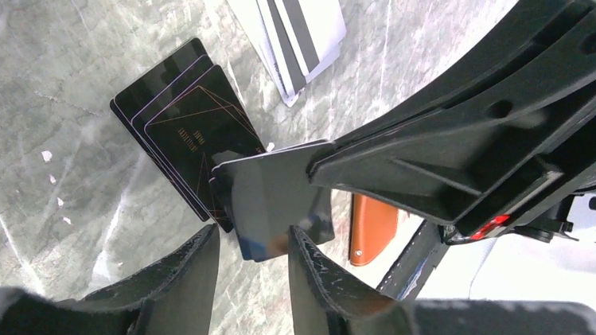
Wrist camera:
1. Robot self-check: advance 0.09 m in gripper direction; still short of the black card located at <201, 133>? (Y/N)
N
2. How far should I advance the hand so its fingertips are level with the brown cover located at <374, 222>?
approximately 0.109 m
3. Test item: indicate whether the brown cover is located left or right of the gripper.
right
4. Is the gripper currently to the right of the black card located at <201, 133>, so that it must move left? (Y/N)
Y
